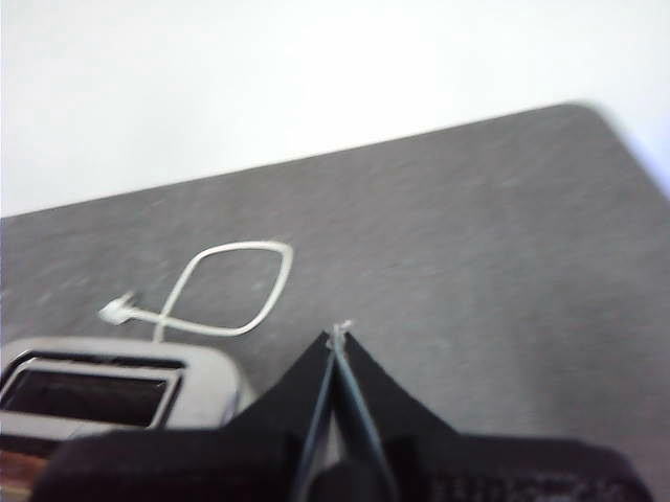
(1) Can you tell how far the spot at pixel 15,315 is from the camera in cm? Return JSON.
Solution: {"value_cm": 69.1}
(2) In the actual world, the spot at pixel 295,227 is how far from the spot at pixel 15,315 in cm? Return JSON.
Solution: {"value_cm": 42.7}
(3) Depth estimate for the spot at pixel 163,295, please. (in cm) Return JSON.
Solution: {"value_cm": 66.4}
